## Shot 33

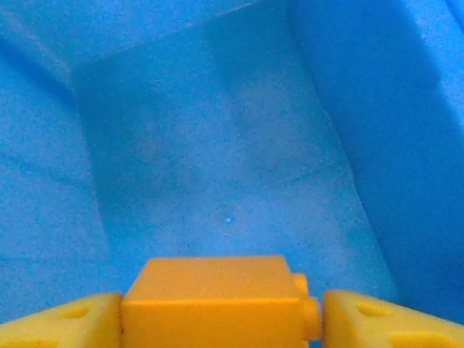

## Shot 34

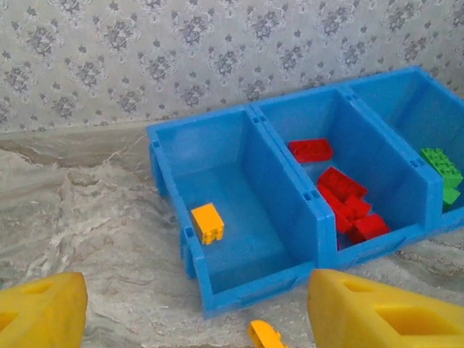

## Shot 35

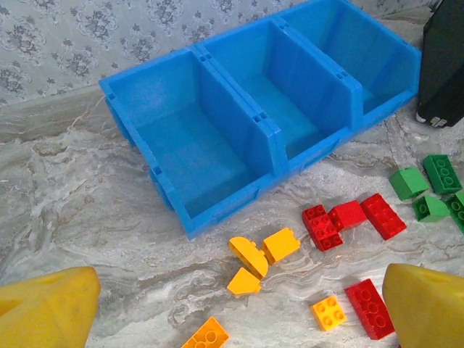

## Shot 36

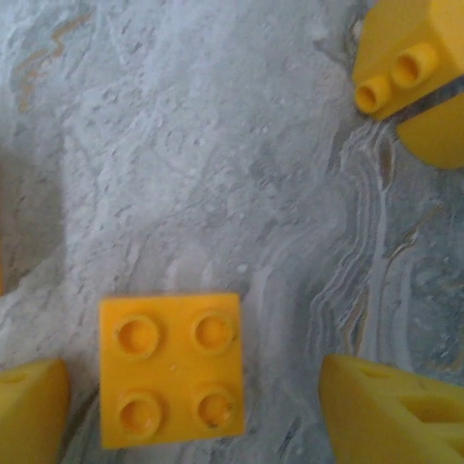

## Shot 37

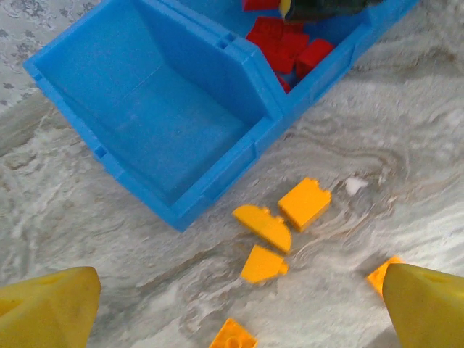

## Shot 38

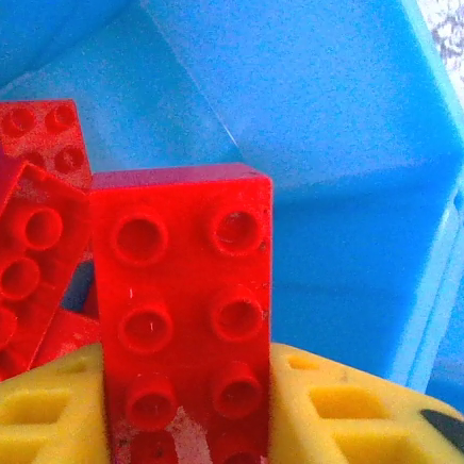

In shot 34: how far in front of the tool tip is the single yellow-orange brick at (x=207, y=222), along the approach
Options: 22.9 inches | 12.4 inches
12.4 inches
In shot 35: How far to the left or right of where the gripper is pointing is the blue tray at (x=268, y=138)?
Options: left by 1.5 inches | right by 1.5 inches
right by 1.5 inches
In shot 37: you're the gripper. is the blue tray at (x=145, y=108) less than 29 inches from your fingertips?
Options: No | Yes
Yes
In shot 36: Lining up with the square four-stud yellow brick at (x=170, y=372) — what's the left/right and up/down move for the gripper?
Left by 0.2 inches, up by 0.4 inches.
